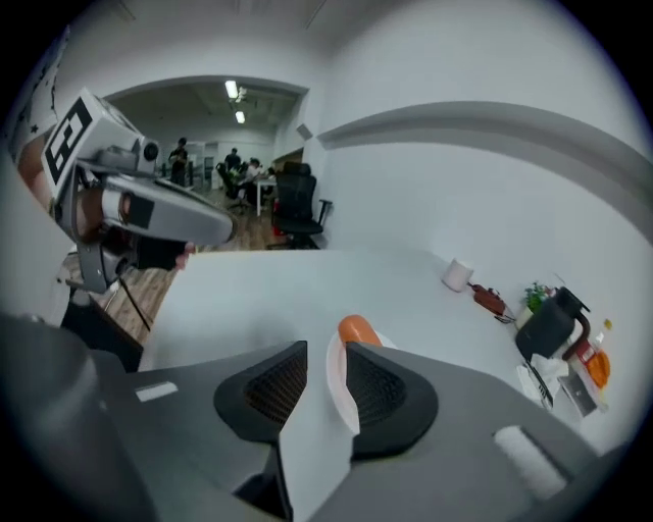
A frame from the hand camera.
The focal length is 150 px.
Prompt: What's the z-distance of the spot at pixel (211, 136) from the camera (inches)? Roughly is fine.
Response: The camera is 131 in from the spot at pixel (211, 136).

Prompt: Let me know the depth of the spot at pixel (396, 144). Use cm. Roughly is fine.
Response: The spot at pixel (396, 144) sits about 80 cm away.

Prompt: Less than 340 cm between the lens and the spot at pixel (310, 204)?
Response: Yes.

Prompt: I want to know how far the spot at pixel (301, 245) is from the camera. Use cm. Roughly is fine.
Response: 202 cm from the camera.

